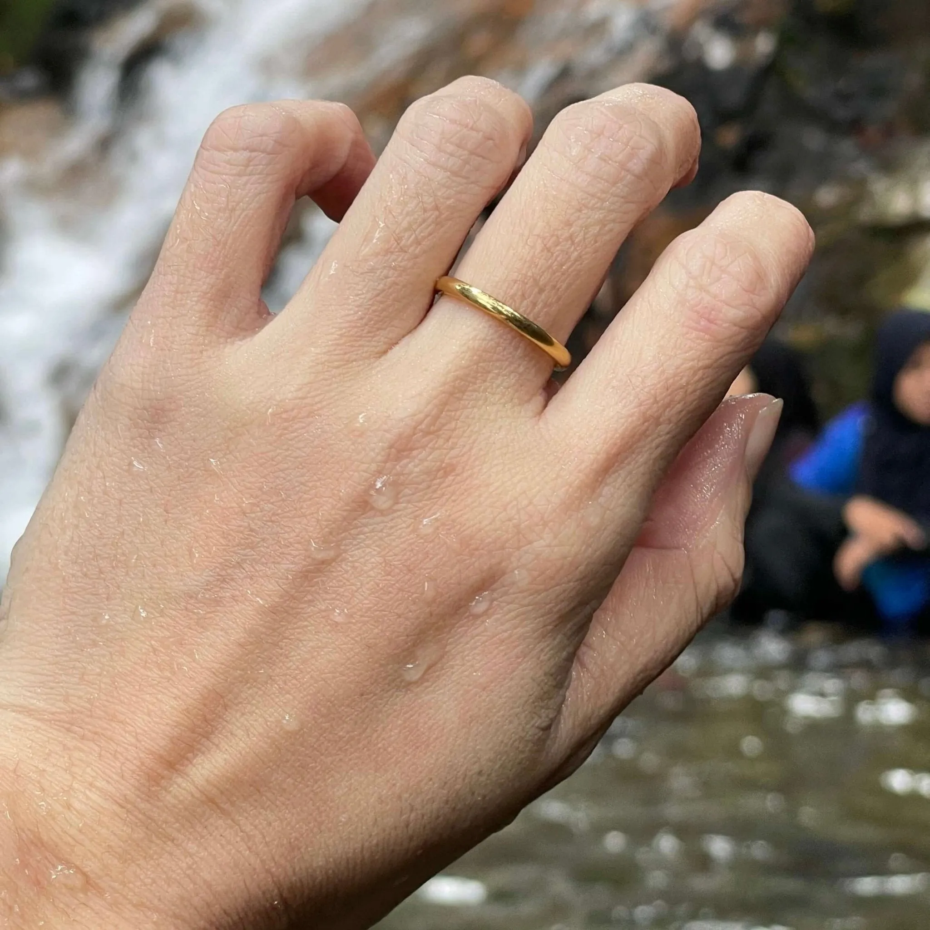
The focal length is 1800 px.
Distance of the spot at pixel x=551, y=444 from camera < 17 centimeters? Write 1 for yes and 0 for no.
0
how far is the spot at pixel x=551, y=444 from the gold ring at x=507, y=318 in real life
1.6 centimeters
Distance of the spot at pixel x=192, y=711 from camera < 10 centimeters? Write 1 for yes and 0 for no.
0
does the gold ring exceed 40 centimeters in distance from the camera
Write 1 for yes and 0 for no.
0
